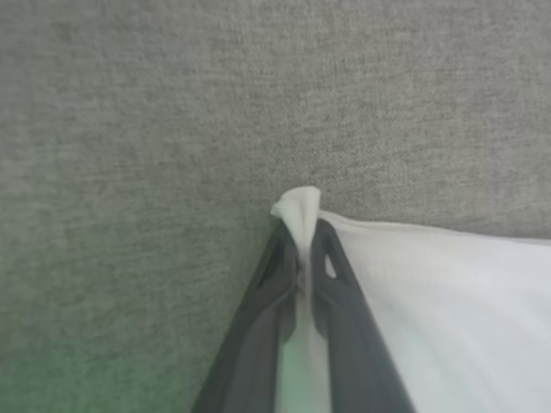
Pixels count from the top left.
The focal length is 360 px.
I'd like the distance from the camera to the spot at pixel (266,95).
About 3.4 inches

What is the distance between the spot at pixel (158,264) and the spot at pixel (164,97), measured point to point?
About 1.5 inches

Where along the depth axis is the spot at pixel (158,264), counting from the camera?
About 3.4 inches

